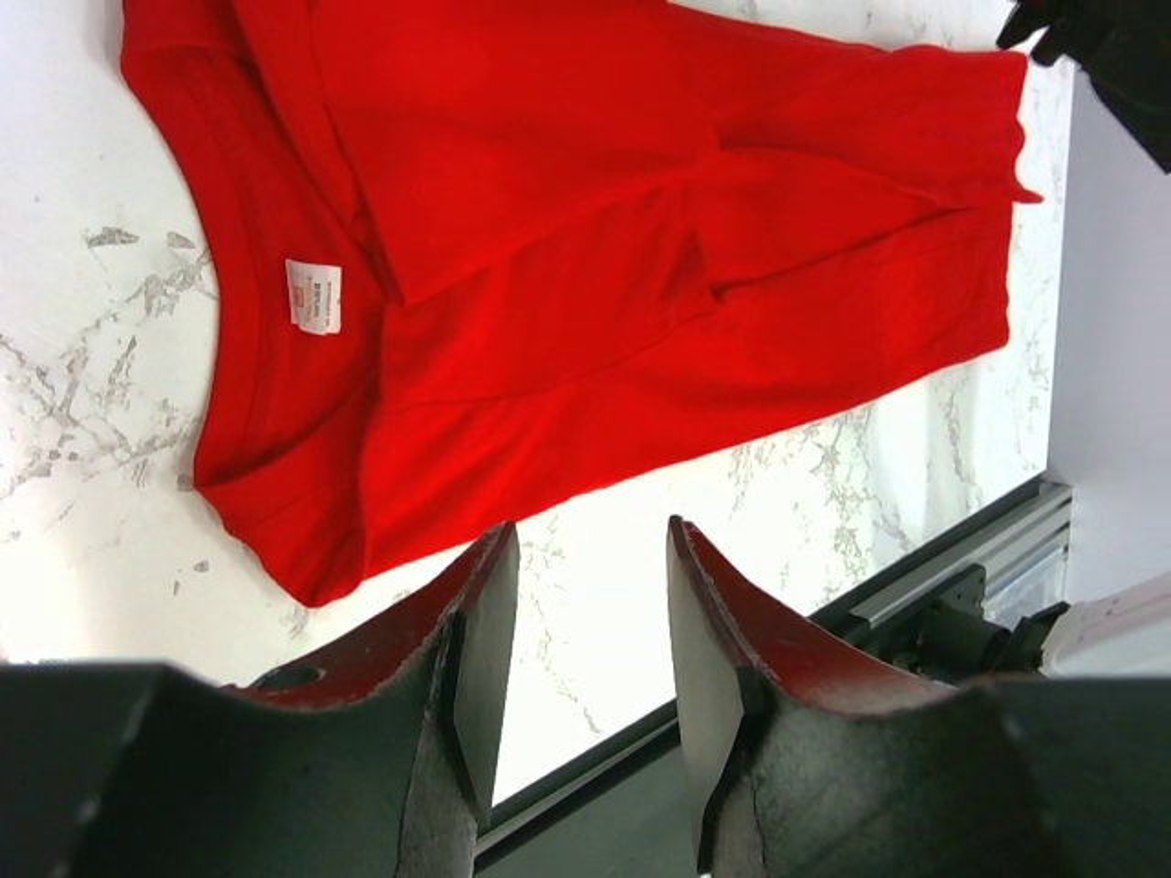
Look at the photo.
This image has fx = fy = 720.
Moving the small white label toward the red cloth at (641, 236): is that a move to the left or to the right in this view?

right

Does the small white label have a width below 0.3 inches?

no

